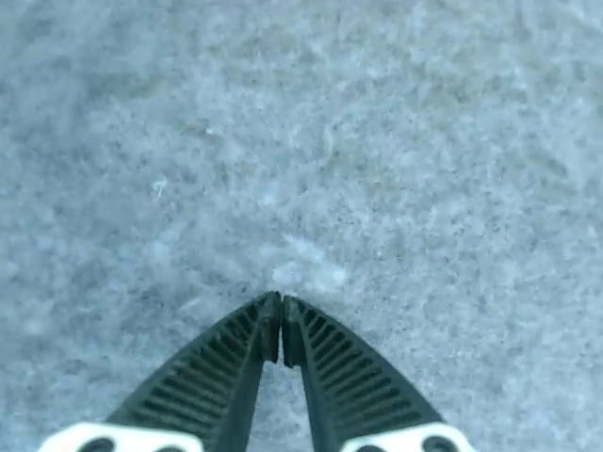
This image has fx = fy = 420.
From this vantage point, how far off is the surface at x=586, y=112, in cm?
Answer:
14
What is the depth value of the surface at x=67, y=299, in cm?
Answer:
14
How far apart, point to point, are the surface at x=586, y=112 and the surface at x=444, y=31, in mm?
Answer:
55
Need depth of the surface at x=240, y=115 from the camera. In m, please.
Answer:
0.15
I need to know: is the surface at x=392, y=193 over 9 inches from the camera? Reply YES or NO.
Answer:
NO
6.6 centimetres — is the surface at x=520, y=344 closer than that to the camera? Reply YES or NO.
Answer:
NO
